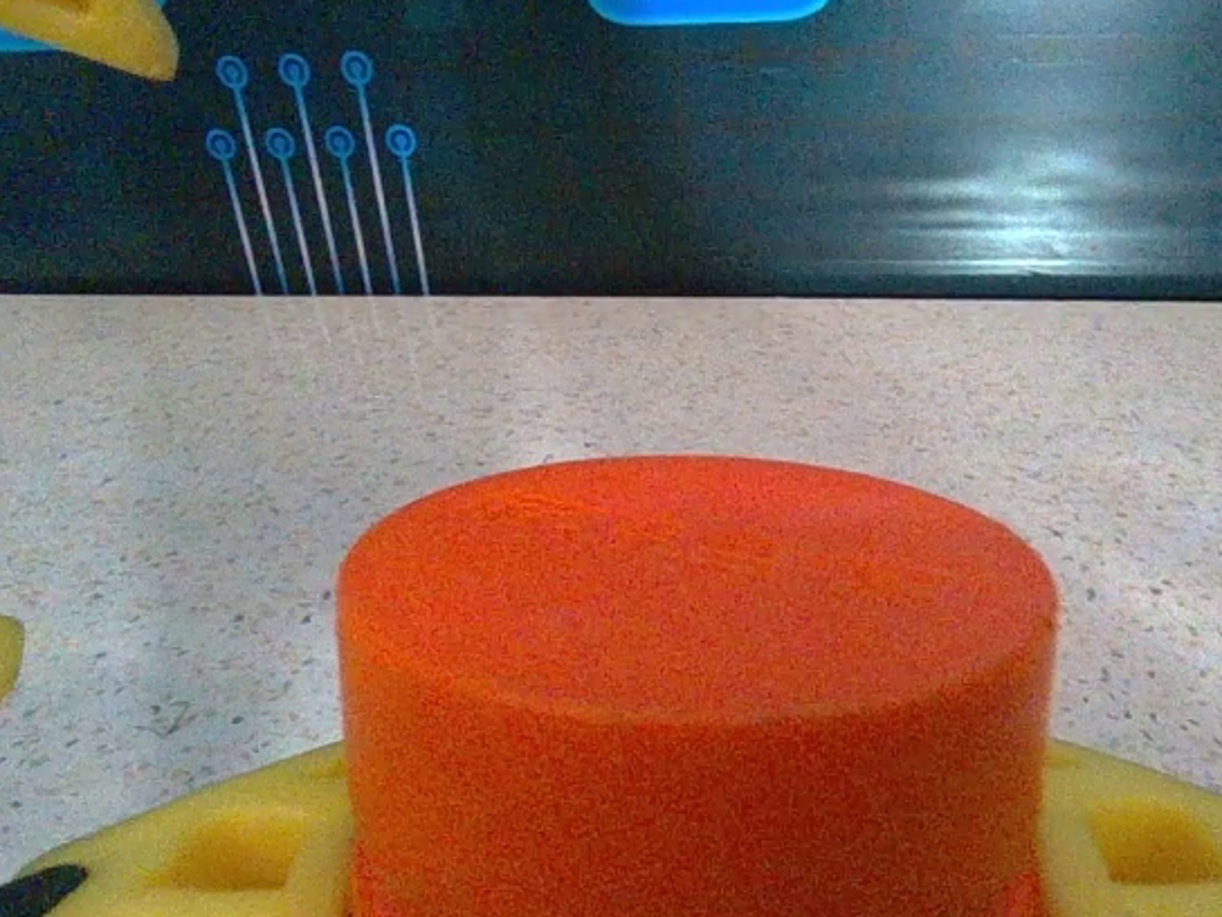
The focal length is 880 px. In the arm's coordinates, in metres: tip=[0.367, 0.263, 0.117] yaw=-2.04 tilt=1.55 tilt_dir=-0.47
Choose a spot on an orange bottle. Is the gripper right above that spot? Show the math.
Orange bottle: at (695, 661)
Going straight down, the gripper lands at: (688, 771)
Gap right in the picture ≈ 0.002 m
Gap up in the picture ≈ -0.029 m, ignoring height (the point only appears above the landing spot because of the viewpoint)
Picture right, in the arm's axes = (cos(yaw), sin(yaw)) = (cos(-2.04), sin(-2.04)) = (-0.452, -0.892)
Picture up, in the arm's axes = (-sin(yaw), cos(yaw)) = (0.892, -0.452)
Move = gap right × picture right + gap up × picture up = 0.002 × (-0.452, -0.892) + (-0.029) × (0.892, -0.452) = (-0.027, 0.011) m
Target = tip + move = (0.367, 0.263) + (-0.027, 0.011) = (0.340, 0.274) m
Length of the move = √((-0.027)² + 0.011²) = 0.029 m
Lined up (within 0.02 m)? 0.029 ≥ 0.02, so no
